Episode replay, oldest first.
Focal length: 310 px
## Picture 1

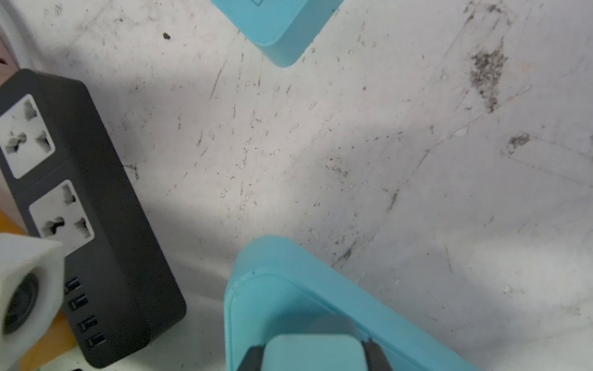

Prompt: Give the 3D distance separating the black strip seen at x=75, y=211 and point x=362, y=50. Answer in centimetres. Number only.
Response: 17.4

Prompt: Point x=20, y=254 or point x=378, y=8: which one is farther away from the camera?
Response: point x=378, y=8

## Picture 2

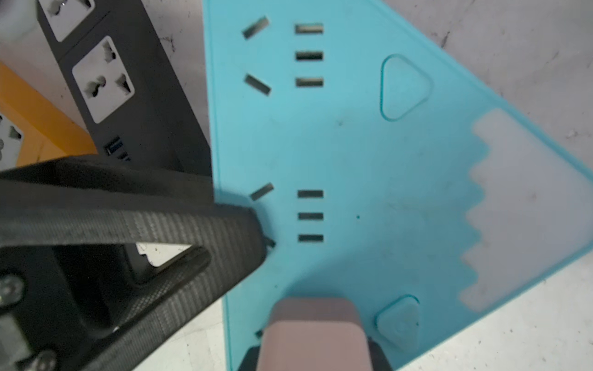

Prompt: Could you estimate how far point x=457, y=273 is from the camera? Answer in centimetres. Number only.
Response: 9.1

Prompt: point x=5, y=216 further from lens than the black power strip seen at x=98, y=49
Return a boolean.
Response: false

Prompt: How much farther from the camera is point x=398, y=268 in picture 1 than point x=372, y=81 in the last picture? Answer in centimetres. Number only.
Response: 8.1

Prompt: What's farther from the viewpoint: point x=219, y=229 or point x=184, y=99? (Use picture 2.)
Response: point x=184, y=99

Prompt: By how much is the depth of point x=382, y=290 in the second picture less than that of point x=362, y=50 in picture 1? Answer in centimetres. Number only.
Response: 6.6

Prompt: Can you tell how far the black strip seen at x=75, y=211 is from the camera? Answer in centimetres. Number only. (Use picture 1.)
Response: 17.6

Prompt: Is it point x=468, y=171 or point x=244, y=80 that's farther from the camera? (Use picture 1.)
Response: point x=244, y=80

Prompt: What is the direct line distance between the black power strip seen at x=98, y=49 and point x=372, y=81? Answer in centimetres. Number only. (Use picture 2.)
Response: 16.5

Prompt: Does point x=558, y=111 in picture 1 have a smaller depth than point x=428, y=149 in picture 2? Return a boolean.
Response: false

